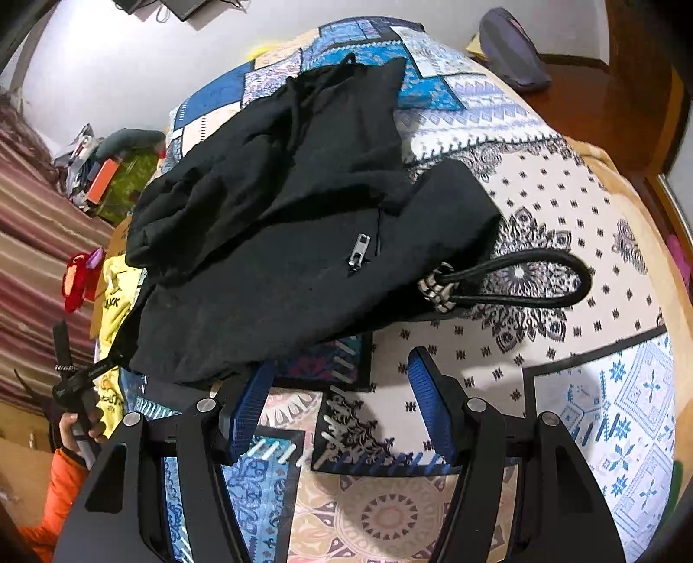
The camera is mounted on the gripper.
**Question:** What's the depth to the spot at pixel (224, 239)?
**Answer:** The spot at pixel (224, 239) lies at roughly 8.7 in from the camera.

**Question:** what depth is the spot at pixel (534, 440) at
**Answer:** The distance between the lens and the spot at pixel (534, 440) is 2.2 in.

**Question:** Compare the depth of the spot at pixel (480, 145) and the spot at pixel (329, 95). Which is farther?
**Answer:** Between the spot at pixel (329, 95) and the spot at pixel (480, 145), the one that lies farther from the camera is the spot at pixel (329, 95).

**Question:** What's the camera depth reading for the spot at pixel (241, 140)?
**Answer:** Along the camera's viewing axis, the spot at pixel (241, 140) is 9.1 in out.

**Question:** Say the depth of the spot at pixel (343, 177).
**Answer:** The distance between the lens and the spot at pixel (343, 177) is 8.1 in.

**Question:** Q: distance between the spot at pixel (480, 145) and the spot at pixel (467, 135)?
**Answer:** The segment joining the spot at pixel (480, 145) and the spot at pixel (467, 135) has a length of 1.0 in.

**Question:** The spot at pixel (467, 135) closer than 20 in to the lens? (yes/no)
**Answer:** yes

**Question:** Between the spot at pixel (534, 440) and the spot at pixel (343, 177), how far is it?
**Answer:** A straight line from the spot at pixel (343, 177) to the spot at pixel (534, 440) would be 8.3 in long.

